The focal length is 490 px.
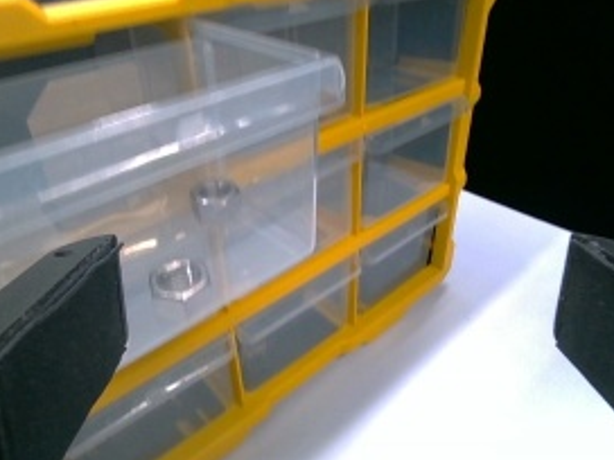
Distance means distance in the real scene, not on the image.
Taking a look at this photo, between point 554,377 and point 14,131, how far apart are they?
420mm

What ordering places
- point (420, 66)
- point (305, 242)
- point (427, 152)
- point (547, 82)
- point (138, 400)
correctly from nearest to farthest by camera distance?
point (305, 242), point (138, 400), point (420, 66), point (427, 152), point (547, 82)

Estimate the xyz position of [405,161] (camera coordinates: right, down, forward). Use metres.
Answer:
(0.077, -0.054, 0.389)

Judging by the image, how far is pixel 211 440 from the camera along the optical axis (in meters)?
0.340

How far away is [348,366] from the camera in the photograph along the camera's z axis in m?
0.422

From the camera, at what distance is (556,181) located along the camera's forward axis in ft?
3.645

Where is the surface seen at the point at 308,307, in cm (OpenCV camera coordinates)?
(0.1, 6.1, 38.2)

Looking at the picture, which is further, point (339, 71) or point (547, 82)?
point (547, 82)

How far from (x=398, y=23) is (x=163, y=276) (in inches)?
9.65

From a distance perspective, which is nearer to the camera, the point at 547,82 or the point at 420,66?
the point at 420,66

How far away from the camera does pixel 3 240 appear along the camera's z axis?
4.14 inches

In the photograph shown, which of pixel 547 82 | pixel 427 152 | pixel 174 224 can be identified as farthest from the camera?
pixel 547 82

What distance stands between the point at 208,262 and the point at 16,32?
10.3cm

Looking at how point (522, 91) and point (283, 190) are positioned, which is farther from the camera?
point (522, 91)

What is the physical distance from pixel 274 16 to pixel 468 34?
0.199m

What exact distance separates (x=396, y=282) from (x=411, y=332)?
0.048m

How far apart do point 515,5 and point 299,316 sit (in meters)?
0.989

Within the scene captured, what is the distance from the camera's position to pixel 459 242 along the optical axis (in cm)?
56.7

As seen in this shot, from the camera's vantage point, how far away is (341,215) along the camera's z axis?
36.1 centimetres

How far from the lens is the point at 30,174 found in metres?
0.103

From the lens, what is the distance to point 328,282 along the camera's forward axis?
1.193 feet

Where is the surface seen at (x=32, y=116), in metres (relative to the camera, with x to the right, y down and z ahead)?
(-0.094, -0.039, 0.164)

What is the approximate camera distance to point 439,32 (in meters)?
0.356
